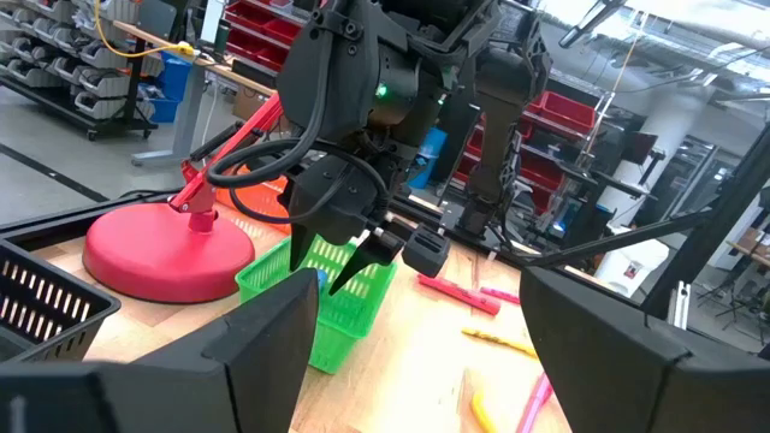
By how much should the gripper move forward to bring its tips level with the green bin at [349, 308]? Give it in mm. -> 268 millimetres
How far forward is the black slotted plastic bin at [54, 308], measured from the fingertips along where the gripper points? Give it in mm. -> 117 millimetres
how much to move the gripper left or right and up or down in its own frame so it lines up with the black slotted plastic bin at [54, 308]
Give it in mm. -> Left by 226 millimetres, down by 83 millimetres
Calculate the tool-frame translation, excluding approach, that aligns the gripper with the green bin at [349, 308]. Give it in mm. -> Left by 53 millimetres, down by 179 millimetres
